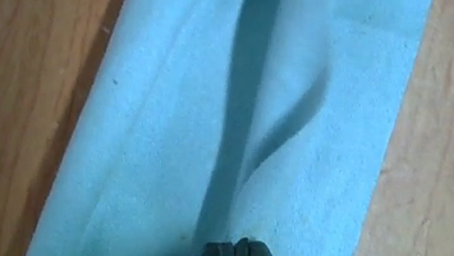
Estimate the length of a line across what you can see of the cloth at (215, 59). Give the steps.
Actual size ≈ 6.1 cm
Opposite edges: (118, 23), (392, 127)
Size in pixels = √((392 - 118)² + (127 - 23)²) = 293 px
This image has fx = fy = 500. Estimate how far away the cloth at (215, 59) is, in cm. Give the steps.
Distance = focal length × actual size / size in pixels = 500 × 6.1 / 293 = 10.4 cm
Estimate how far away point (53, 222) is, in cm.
9.3
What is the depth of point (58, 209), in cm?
9.3
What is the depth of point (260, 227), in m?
0.100
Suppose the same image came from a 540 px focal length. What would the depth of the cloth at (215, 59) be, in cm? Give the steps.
Distance = focal length × actual size / size in pixels = 540 × 6.1 / 293 = 11.2 cm
